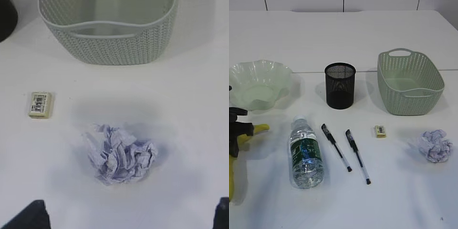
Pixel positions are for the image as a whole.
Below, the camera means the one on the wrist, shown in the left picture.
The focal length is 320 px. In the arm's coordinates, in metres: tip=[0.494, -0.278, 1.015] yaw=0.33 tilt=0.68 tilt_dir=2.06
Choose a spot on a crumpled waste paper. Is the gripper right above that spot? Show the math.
Crumpled waste paper: at (120, 155)
Where the gripper would land: (152, 215)
Error right in the picture ≈ -0.030 m
Error up in the picture ≈ 0.060 m
Picture right, in the arm's axes = (cos(yaw), sin(yaw)) = (cos(0.33), sin(0.33)) = (0.946, 0.324)
Picture up, in the arm's axes = (-sin(yaw), cos(yaw)) = (-0.324, 0.946)
Move = error right × picture right + error up × picture up = -0.030 × (0.946, 0.324) + 0.060 × (-0.324, 0.946) = (-0.048, 0.047) m
Goal = tip + move = (0.494, -0.278) + (-0.048, 0.047) = (0.446, -0.231) m
Length of the move = √((-0.048)² + 0.047²) = 0.067 m
Lined up (within 0.02 m)? 0.067 ≥ 0.02, so no
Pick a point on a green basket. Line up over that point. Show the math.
Green basket: at (108, 37)
Where the gripper would land: (152, 215)
Error right in the picture ≈ -0.039 m
Error up in the picture ≈ 0.182 m
Picture right, in the arm's axes = (cos(yaw), sin(yaw)) = (cos(0.33), sin(0.33)) = (0.946, 0.324)
Picture up, in the arm's axes = (-sin(yaw), cos(yaw)) = (-0.324, 0.946)
Move = error right × picture right + error up × picture up = -0.039 × (0.946, 0.324) + 0.182 × (-0.324, 0.946) = (-0.096, 0.160) m
Goal = tip + move = (0.494, -0.278) + (-0.096, 0.160) = (0.398, -0.118) m
Length of the move = √((-0.096)² + 0.160²) = 0.187 m
Lined up before the move (within 0.02 m)? 0.187 ≥ 0.02, so no
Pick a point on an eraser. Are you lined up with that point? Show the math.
Eraser: at (39, 105)
Where the gripper would land: (152, 215)
Error right in the picture ≈ -0.136 m
Error up in the picture ≈ 0.134 m
Picture right, in the arm's axes = (cos(yaw), sin(yaw)) = (cos(0.33), sin(0.33)) = (0.946, 0.324)
Picture up, in the arm's axes = (-sin(yaw), cos(yaw)) = (-0.324, 0.946)
Move = error right × picture right + error up × picture up = -0.136 × (0.946, 0.324) + 0.134 × (-0.324, 0.946) = (-0.172, 0.083) m
Goal = tip + move = (0.494, -0.278) + (-0.172, 0.083) = (0.322, -0.195) m
Length of the move = √((-0.172)² + 0.083²) = 0.191 m
Lined up (within 0.02 m)? 0.191 ≥ 0.02, so no
